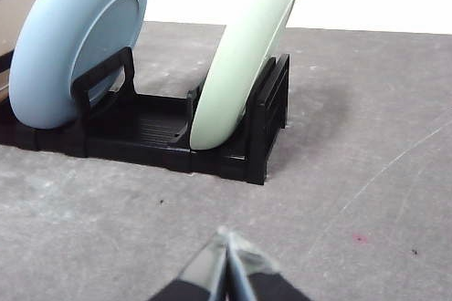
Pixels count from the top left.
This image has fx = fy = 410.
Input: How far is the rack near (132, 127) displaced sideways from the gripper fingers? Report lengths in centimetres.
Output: Left 10.3 centimetres.
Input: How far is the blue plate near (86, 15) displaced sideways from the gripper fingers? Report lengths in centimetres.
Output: Left 11.2 centimetres.
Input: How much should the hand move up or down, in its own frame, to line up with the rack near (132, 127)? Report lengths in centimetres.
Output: Down 5.4 centimetres.
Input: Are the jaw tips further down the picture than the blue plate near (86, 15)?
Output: Yep.
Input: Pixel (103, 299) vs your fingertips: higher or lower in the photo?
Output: Lower.
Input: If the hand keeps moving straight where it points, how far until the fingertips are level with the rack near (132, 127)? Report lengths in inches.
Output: 12.4 inches.
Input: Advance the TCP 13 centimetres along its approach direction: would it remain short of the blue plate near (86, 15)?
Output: Yep.
